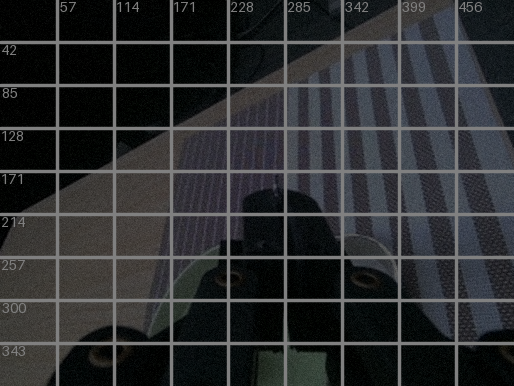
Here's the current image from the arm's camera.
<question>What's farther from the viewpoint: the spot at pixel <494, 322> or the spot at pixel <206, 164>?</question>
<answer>The spot at pixel <206, 164>, it's more distant.</answer>
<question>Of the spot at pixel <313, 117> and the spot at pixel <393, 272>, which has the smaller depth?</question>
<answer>The closer one is the spot at pixel <393, 272>.</answer>
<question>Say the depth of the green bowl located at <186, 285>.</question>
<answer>Approximately 229 mm.</answer>
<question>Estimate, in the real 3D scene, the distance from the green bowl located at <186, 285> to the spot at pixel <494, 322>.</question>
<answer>About 166 mm apart.</answer>
